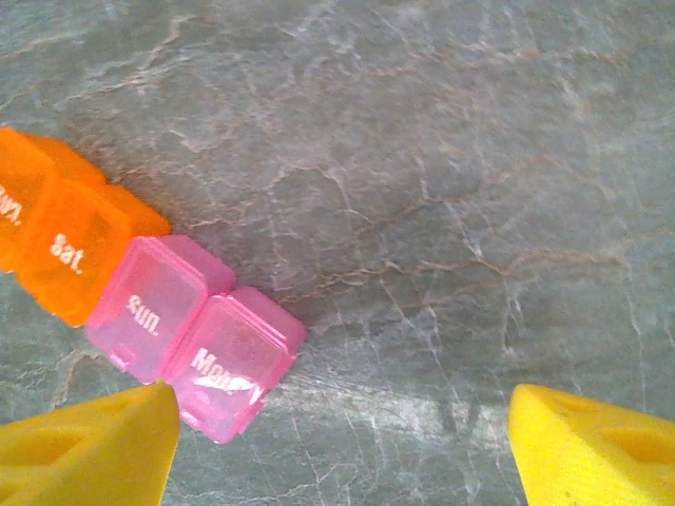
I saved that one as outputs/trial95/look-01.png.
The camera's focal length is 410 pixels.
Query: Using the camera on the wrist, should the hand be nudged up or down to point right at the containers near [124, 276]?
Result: It's up.
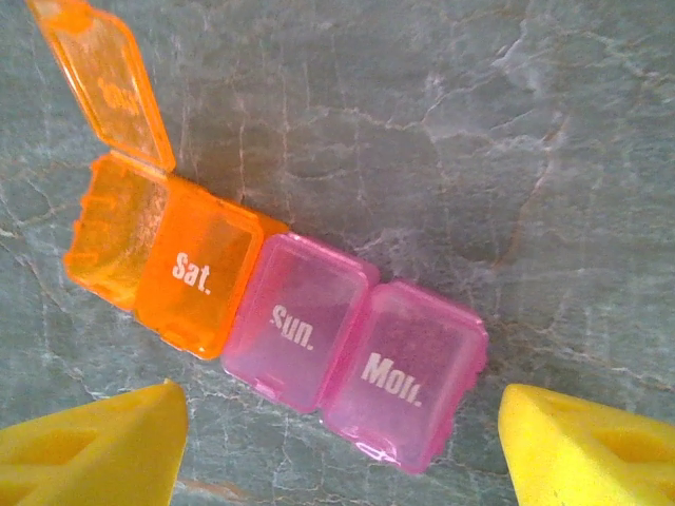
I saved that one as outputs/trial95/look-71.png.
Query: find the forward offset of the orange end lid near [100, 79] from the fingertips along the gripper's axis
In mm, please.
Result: Close to 31 millimetres.
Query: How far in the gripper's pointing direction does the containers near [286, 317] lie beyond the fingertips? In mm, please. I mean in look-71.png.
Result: Close to 15 millimetres.
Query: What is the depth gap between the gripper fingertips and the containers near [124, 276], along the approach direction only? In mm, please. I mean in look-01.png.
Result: 35 millimetres.
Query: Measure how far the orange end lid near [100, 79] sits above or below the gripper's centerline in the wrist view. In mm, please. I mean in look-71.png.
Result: 67 millimetres up relative to the gripper axis.
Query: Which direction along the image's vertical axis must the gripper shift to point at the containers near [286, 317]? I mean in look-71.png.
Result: Up from the camera's view.
